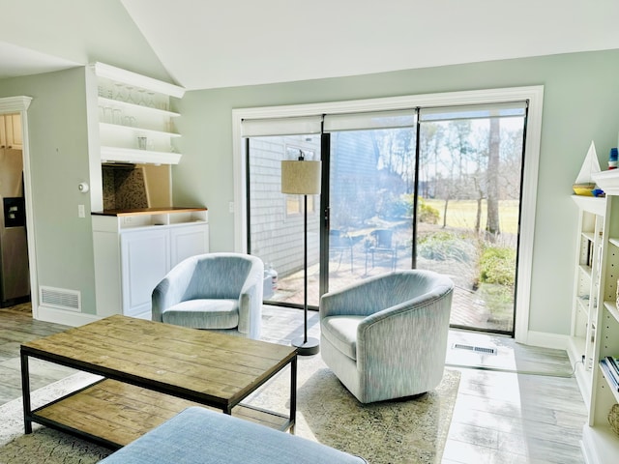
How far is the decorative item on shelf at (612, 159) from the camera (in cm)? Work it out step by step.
Edges: (613, 147), (613, 169)
Real span ≈ 14.8 cm
Span in the image = 169 − 147 = 22 px
Focal length ≈ 430 px
Depth = focal length × real span ÷ span in the image = 430 × 14.8 ÷ 22 = 289.3 cm
